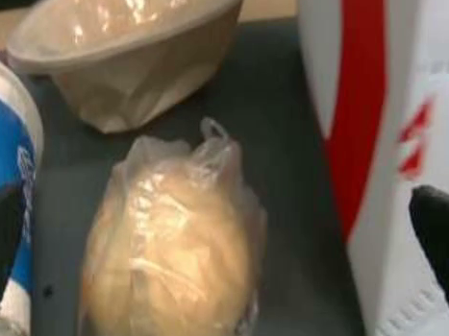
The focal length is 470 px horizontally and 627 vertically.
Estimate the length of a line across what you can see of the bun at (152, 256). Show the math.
Actual size ≈ 7.9 cm
Opposite edges: (84, 250), (260, 267)
Apparent size = √((260 - 84)² + (267 - 250)²) = 177 px
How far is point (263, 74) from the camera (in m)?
0.403
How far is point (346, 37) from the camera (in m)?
0.206
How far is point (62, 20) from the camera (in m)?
0.405
